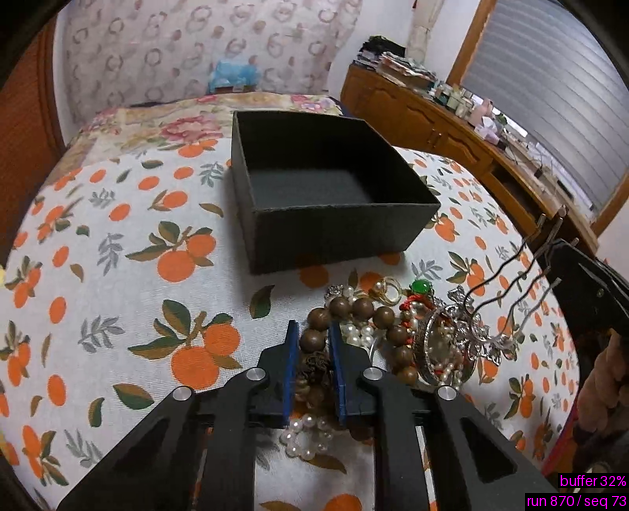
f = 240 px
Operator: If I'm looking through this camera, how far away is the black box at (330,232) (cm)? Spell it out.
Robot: thirteen centimetres
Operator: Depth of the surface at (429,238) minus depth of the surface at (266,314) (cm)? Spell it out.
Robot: eight centimetres
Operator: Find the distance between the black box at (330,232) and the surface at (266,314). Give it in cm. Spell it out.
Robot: six centimetres
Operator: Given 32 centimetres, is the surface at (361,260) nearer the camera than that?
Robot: yep
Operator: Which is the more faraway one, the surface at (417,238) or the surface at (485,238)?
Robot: the surface at (485,238)
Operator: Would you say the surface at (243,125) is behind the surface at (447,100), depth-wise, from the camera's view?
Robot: nope
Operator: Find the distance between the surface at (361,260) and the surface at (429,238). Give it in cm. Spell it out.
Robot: nine centimetres
